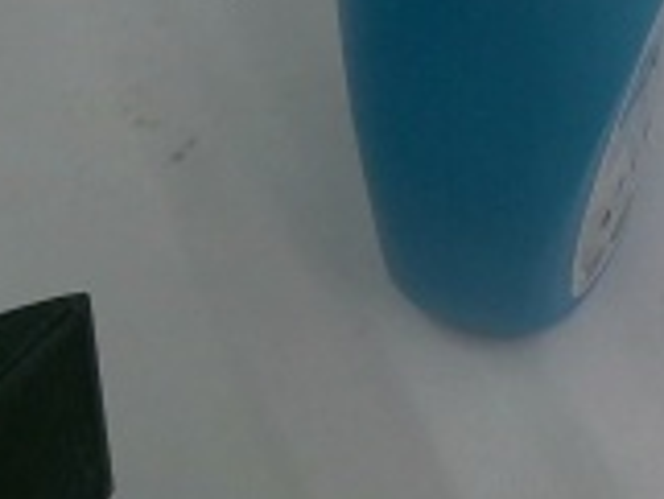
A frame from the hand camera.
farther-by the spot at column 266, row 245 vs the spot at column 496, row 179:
0.08 meters.
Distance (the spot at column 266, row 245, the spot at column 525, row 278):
0.07 meters.
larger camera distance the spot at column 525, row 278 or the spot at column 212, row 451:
The spot at column 212, row 451.
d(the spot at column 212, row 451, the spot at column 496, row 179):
0.09 meters.
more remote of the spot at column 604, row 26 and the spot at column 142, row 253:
The spot at column 142, row 253.
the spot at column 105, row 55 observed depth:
0.24 meters.
